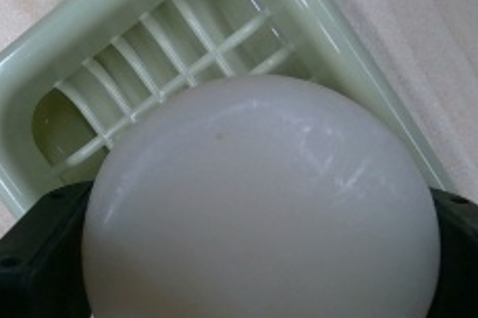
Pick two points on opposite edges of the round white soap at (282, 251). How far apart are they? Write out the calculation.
Real size ≈ 6.1 cm
Edges: (84, 251), (437, 251)
Size in pixels = 437 - 84 = 353 px
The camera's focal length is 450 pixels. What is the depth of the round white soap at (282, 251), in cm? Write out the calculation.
Depth = focal length × real size / size in pixels = 450 × 6.1 / 353 = 7.8 cm
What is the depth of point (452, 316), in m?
0.081
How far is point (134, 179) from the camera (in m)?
0.073
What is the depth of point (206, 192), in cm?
7.2
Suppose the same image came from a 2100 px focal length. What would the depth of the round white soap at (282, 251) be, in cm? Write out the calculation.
Depth = focal length × real size / size in pixels = 2100 × 6.1 / 353 = 36.3 cm
